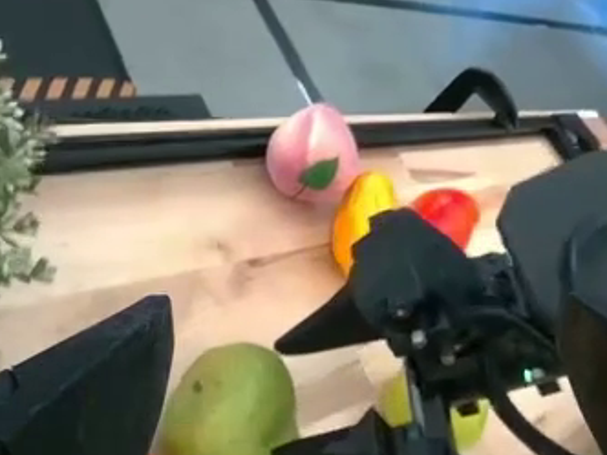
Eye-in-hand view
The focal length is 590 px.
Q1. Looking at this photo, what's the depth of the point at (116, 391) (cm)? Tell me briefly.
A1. Roughly 8.3 cm from the viewpoint.

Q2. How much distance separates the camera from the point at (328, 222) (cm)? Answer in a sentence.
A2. It's about 53.0 cm away.

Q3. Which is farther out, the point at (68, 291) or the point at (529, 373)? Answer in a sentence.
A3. The point at (68, 291) sits farther back.

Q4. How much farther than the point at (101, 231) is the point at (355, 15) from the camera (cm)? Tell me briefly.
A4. Roughly 216.8 cm farther from the camera.

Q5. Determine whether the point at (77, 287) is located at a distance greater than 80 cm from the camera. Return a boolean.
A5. false

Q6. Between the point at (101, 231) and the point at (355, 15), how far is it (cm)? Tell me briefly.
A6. Straight line: 239.1 cm.

